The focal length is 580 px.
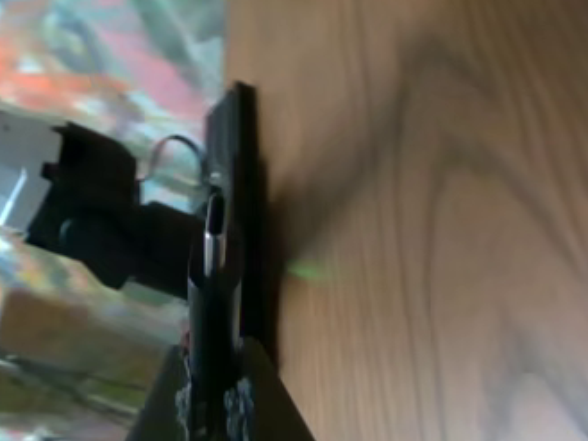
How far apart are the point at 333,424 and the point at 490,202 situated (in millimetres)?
139

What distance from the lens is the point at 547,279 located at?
0.826ft

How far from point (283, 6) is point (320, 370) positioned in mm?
386

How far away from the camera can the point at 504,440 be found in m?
0.24

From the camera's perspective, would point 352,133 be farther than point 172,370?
Yes

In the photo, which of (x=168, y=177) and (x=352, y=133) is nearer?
(x=352, y=133)

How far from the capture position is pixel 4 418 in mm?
1699

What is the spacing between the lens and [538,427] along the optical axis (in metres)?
0.23

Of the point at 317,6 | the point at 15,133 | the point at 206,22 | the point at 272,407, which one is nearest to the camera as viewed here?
the point at 272,407

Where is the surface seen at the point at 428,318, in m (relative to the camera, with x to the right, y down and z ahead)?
(0.062, 0.046, 0.293)

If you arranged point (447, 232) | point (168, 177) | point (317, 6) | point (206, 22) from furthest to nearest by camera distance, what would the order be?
point (168, 177) → point (206, 22) → point (317, 6) → point (447, 232)

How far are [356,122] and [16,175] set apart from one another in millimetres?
224

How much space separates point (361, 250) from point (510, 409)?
128 mm

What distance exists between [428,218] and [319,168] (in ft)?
0.40

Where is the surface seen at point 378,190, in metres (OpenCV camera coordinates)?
(0.048, -0.019, 0.358)

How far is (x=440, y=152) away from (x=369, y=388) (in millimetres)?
129

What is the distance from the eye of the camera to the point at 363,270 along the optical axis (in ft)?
1.13

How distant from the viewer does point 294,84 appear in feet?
1.64

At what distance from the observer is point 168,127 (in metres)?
1.09

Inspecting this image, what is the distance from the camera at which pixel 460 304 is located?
0.28 meters

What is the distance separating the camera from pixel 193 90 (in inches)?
40.11

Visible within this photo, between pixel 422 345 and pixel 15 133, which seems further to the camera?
pixel 15 133

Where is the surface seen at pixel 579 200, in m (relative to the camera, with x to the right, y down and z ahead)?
(0.112, -0.009, 0.251)
